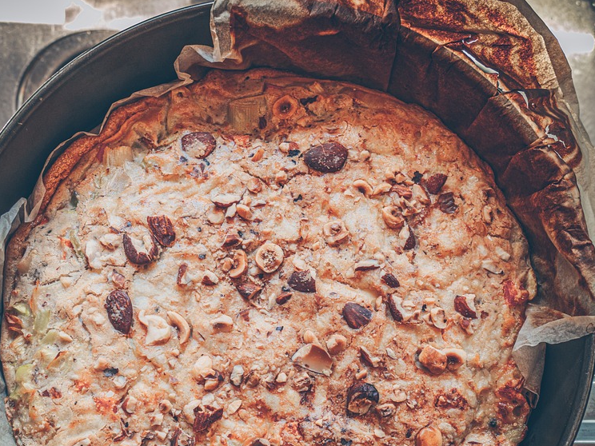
Depth reading at the round cake seen at (267,336)? Roughly is fine. Reply in plain English. Answer: Somewhere near 14 inches.
Estimate, in the real 3D scene, the distance from the round baking pan seen at (151,69) to the round cake seen at (267,336). Roughly is fine. Reply in plain English. Answer: Roughly 5 inches in a straight line.
